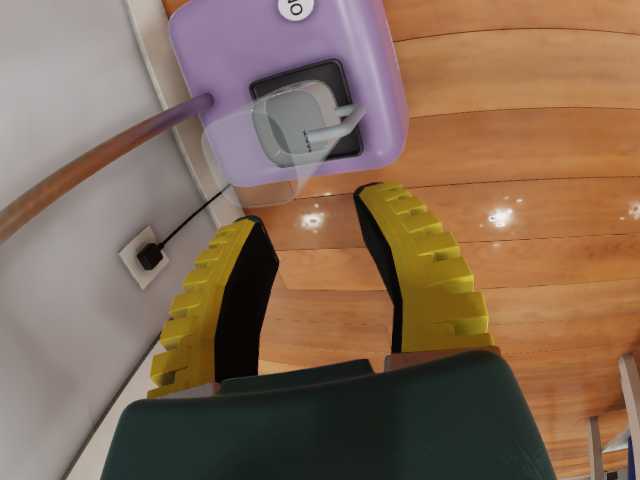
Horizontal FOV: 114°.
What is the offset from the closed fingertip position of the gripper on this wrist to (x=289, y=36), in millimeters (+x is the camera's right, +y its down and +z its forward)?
(-34, -239, 188)

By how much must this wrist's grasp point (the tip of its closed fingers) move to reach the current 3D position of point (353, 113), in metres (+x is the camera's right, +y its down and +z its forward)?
(0.035, -0.121, 0.157)

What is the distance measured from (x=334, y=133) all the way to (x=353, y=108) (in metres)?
0.089

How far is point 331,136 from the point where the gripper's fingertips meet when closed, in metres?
0.158

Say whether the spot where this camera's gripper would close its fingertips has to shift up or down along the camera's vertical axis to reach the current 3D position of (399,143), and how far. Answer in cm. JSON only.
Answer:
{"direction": "up", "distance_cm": 12.1}

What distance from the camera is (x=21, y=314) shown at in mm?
300

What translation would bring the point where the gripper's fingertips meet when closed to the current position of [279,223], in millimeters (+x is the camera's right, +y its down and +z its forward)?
(-96, -37, 637)

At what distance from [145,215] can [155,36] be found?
1.213ft

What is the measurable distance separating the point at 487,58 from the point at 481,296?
53.2cm

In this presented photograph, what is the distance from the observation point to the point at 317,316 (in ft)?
3.123

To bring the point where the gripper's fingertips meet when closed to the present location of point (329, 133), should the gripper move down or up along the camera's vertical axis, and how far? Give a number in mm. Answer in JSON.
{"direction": "up", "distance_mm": 90}

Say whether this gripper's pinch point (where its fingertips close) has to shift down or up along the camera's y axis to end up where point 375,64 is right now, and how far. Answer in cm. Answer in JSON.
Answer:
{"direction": "up", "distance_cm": 20.2}

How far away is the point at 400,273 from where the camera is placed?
84 millimetres

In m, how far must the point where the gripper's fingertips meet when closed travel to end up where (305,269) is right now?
0.710

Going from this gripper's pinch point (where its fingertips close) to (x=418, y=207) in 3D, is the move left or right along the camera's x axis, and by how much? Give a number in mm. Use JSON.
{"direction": "right", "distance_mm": 36}

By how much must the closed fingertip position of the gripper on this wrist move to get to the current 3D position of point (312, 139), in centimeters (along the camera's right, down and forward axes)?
(-0.4, -8.7, 13.8)

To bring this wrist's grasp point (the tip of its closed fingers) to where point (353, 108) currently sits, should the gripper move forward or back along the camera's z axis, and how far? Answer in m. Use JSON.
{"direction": "forward", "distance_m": 0.196}

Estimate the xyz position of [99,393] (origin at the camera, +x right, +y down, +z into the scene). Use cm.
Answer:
(-36.1, 25.1, 39.9)

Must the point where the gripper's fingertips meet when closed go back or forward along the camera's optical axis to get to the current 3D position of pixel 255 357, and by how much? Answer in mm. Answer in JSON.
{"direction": "back", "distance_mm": 38}

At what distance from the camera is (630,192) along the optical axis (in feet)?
1.433
